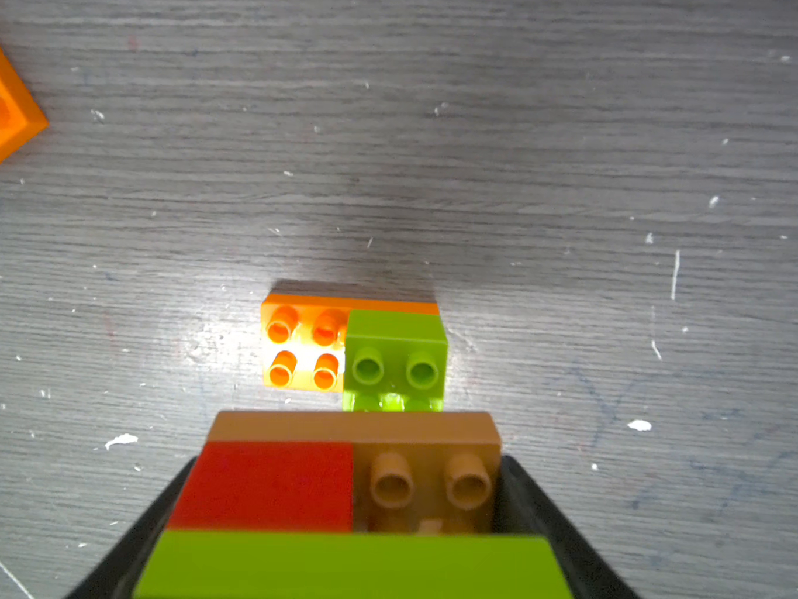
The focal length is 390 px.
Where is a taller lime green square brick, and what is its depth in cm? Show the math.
Position in the image: (397, 346)
Endpoints: (345, 360), (446, 364)
Size in the image = √((446 - 345)² + (364 - 360)²) = 101 px
True size ≈ 3.0 cm
Distance from the camera = focal length × true size / size in the image = 390 × 3.0 / 101 = 11.6 cm
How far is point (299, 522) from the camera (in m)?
0.06
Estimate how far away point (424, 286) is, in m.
0.14
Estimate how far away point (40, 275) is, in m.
0.15
